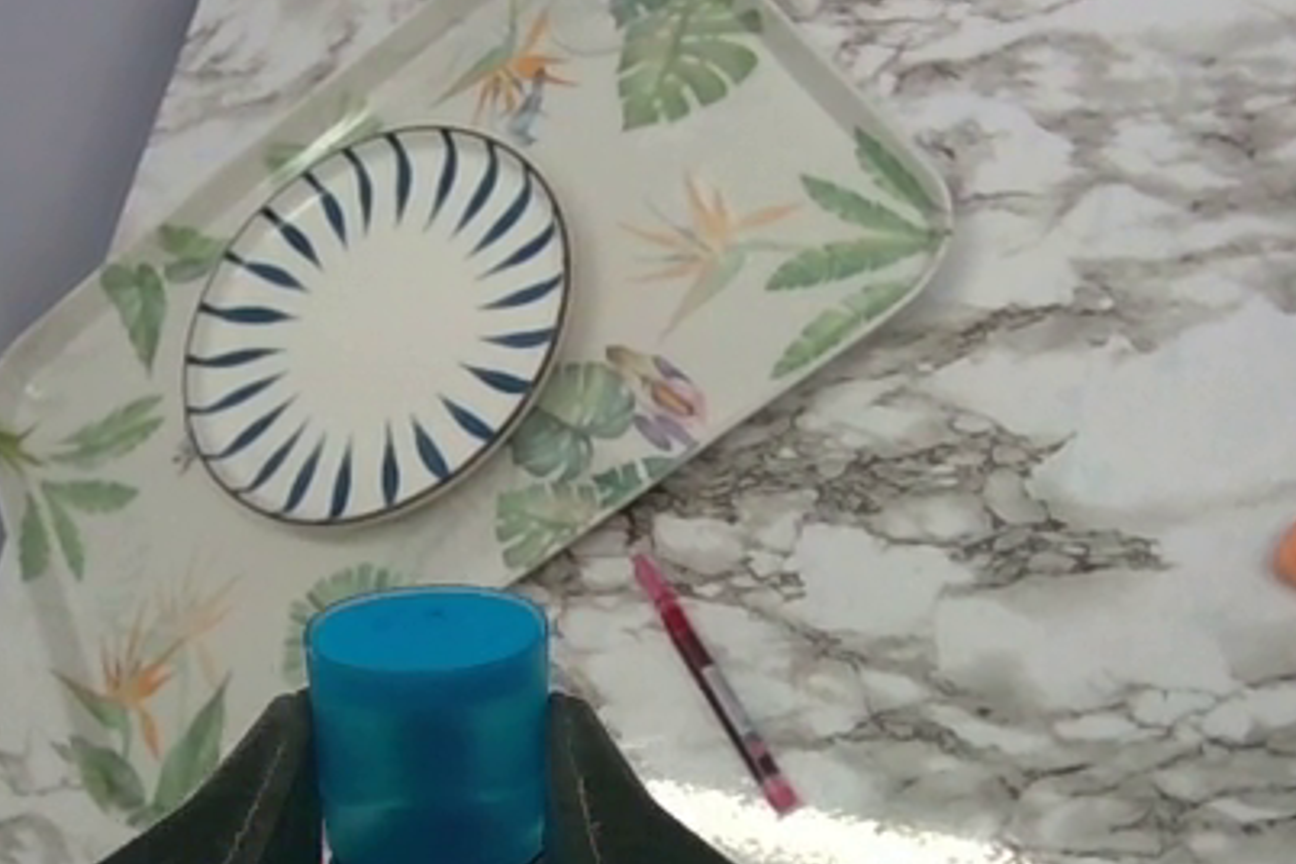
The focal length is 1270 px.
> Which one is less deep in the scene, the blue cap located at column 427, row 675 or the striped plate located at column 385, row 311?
the blue cap
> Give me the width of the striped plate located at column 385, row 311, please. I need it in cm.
20.2 centimetres
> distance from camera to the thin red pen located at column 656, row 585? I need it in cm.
49.9 centimetres
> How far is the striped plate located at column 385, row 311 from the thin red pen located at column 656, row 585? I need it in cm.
19.3 centimetres
